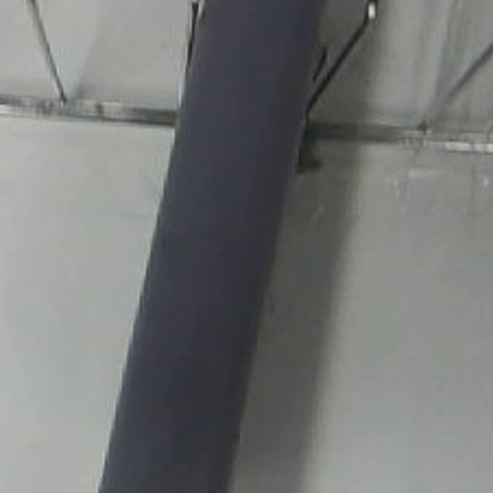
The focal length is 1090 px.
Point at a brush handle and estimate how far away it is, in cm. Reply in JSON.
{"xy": [210, 321], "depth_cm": 24.1}
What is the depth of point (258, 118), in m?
0.252
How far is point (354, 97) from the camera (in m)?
0.345
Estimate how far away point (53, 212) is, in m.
0.345
